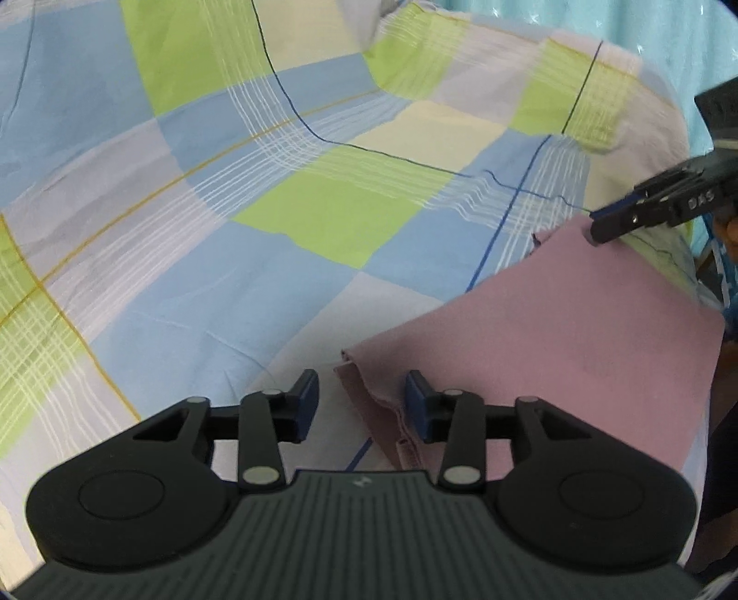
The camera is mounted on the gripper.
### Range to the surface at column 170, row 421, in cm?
Around 8.2 centimetres

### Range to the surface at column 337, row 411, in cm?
Around 16.6 centimetres

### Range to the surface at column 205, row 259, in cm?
Around 24.7 centimetres

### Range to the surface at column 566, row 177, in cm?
Around 32.2 centimetres

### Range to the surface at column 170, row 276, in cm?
Around 23.5 centimetres

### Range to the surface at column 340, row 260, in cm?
Around 24.8 centimetres

